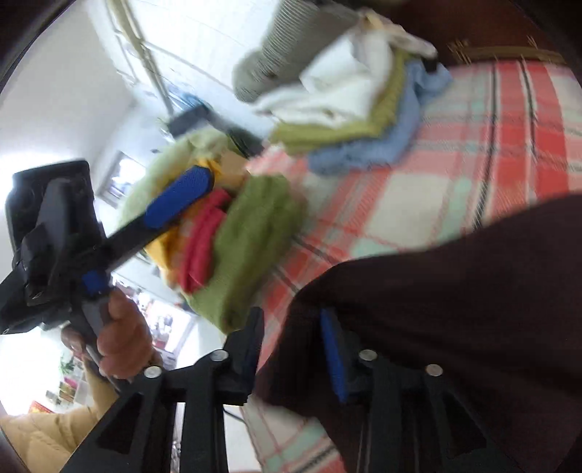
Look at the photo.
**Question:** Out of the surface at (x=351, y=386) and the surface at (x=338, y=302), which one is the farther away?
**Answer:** the surface at (x=338, y=302)

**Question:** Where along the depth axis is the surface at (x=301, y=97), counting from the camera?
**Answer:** 20.9 cm

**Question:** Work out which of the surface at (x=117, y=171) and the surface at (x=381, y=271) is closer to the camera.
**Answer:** the surface at (x=381, y=271)

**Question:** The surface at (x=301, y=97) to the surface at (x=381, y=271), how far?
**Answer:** 20.6 cm

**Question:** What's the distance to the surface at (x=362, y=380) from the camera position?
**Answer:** 6.5 cm

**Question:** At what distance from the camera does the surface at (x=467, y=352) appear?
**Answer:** 8.2 cm

